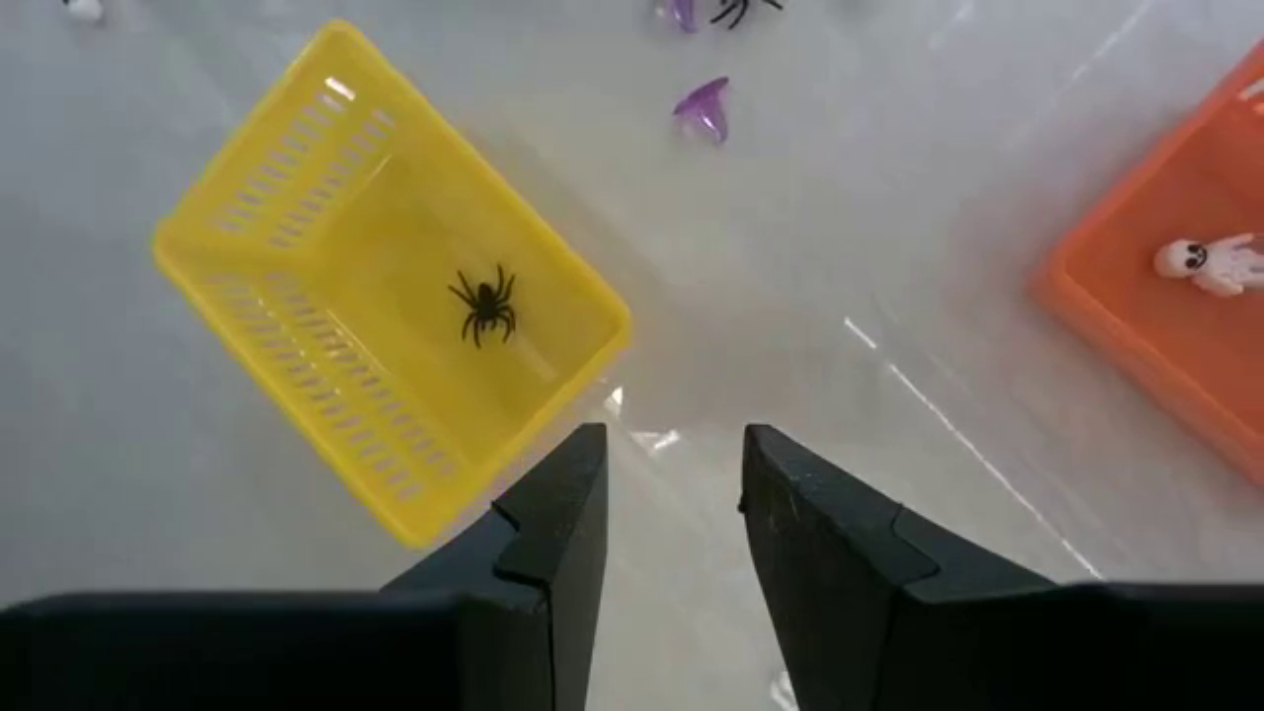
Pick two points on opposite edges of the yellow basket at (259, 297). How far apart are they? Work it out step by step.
Physical size ≈ 11.3 cm
Edge pixels: (274, 401), (500, 178)
Size in pixels = sqrt((500 - 274)^2 + (401 - 178)^2) = 317 px
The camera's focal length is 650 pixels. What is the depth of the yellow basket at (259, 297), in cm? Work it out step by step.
Depth = focal length * physical size / size in pixels = 650 * 11.3 / 317 = 23.2 cm
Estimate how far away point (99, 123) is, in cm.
30.4
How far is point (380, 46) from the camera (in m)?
0.278
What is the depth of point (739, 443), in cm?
25.6
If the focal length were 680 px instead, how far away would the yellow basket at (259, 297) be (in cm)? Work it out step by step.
Depth = focal length * physical size / size in pixels = 680 * 11.3 / 317 = 24.2 cm
